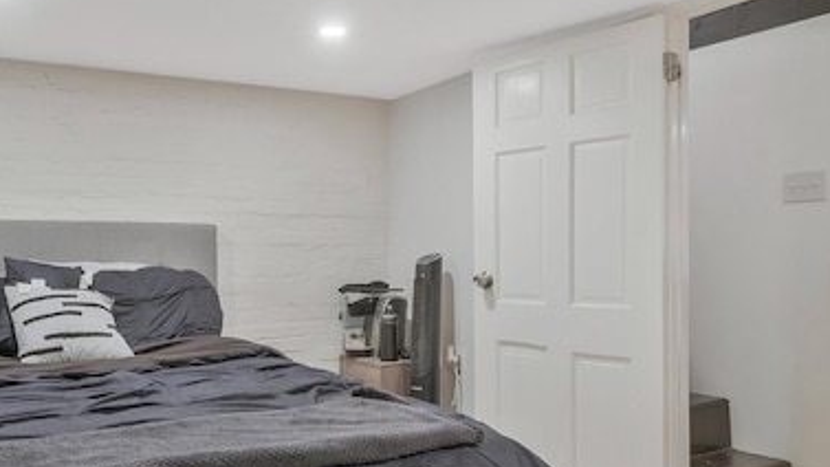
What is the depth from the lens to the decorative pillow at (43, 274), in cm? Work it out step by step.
Opposite edges: (4, 268), (84, 278)
Actual size parallel to the image plane ~ 34.8 cm
Size in pixels = sqrt((84 - 4)**2 + (278 - 268)**2) = 81 px
Focal length ~ 750 px
Distance = focal length * actual size / size in pixels = 750 * 34.8 / 81 = 322.2 cm
